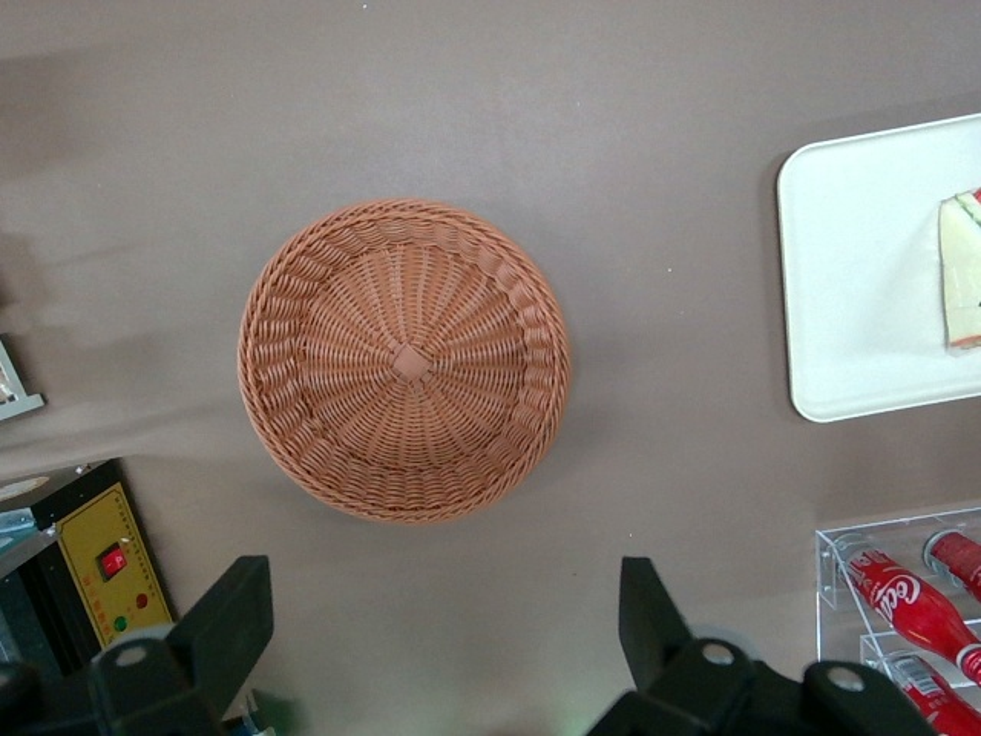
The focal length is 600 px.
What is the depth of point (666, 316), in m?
0.573
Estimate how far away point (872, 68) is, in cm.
52.5
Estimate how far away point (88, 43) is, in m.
0.514
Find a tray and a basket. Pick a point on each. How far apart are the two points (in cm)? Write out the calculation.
Tray: at (859, 278), depth: about 56.5 cm
Basket: at (405, 361), depth: about 56.6 cm
Offset in the image plane: about 44.0 cm
Depth offset = 56.6 - 56.5 = 0.1 cm
Total distance = sqrt(offset in the image plane^2 + depth offset^2) = sqrt(44.0^2 + 0.1^2) = 44.0 cm
